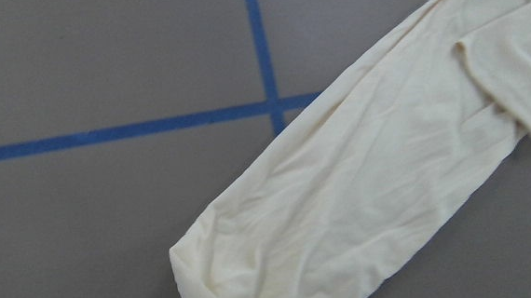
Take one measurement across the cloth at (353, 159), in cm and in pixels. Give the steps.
Physical span ~ 12.6 cm
Endpoints: (304, 110), (431, 236)
Span in the image = sqrt((431 - 304)**2 + (236 - 110)**2) = 179 px
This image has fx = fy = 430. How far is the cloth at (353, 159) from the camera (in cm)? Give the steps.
Depth = focal length * physical span / span in the image = 430 * 12.6 / 179 = 30.3 cm
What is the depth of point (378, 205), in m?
0.305
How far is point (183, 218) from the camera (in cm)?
30.9
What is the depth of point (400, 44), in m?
0.321
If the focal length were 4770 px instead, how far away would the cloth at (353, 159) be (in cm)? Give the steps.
Depth = focal length * physical span / span in the image = 4770 * 12.6 / 179 = 335.8 cm
